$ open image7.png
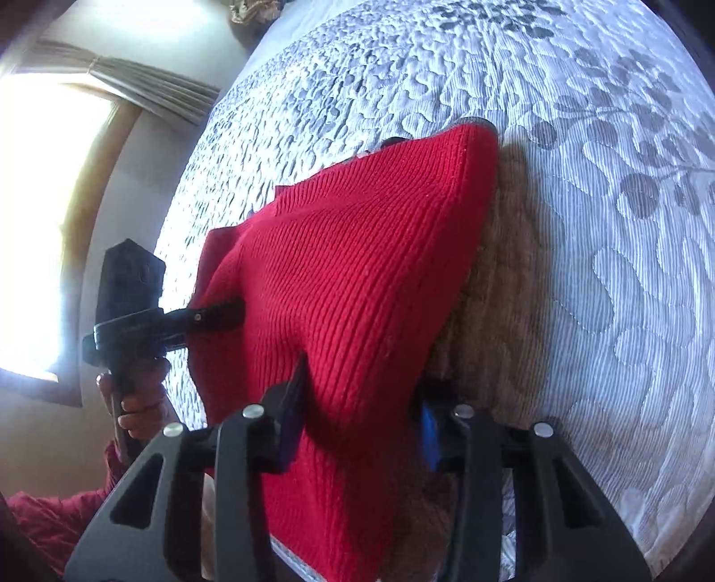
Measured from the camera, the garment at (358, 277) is 4 inches away.
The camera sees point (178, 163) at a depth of 38 inches.
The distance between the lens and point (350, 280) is 4 inches.
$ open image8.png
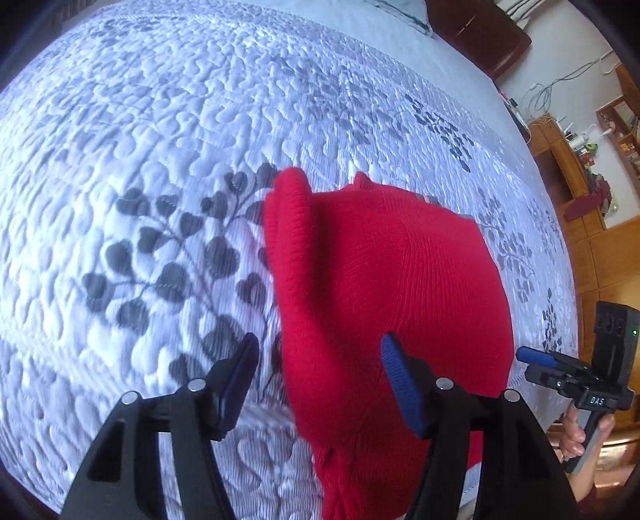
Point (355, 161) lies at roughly 9 inches from the camera.
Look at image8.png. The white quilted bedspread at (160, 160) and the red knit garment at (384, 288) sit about 7 inches from each other.
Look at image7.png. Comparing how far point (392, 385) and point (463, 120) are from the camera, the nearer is point (392, 385).
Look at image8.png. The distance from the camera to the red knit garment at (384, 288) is 5 inches.
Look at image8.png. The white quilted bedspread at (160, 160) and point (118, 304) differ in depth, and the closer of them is point (118, 304).
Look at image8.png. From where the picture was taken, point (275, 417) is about 5 inches away.
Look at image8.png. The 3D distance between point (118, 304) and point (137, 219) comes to 2 inches.
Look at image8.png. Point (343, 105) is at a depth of 10 inches.
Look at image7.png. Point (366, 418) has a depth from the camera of 4 inches.
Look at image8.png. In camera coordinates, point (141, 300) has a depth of 4 inches.
